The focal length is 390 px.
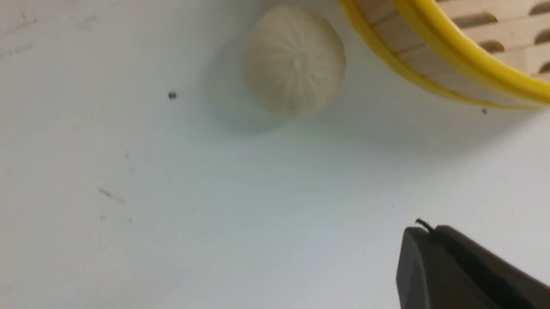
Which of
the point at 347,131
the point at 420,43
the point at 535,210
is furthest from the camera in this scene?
the point at 535,210

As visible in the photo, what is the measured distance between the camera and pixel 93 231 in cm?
21.4

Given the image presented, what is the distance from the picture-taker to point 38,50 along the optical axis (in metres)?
0.200

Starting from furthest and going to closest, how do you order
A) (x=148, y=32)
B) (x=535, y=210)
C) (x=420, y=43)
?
1. (x=535, y=210)
2. (x=148, y=32)
3. (x=420, y=43)

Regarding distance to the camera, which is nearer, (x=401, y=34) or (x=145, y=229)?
(x=401, y=34)

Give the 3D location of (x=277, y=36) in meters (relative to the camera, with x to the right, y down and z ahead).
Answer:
(0.000, -0.061, 0.193)

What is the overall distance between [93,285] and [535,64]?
26.5 centimetres

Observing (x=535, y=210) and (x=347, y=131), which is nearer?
(x=347, y=131)

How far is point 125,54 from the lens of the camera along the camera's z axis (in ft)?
0.673

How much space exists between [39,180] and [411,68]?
210 mm

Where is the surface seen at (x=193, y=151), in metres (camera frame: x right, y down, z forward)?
(-0.046, -0.004, 0.215)

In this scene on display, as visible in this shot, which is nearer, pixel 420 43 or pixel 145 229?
pixel 420 43

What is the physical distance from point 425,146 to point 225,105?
0.397 feet

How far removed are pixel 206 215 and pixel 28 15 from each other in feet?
0.451

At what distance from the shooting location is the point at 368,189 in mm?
232

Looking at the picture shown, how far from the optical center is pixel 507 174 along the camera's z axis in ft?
0.796

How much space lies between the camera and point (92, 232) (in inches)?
8.43

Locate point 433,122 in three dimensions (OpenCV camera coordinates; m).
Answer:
(0.093, -0.022, 0.233)

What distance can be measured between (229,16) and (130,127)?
0.080 m

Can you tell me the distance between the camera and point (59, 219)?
21.1cm

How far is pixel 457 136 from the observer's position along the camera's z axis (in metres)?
0.236

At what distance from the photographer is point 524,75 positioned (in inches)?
6.73
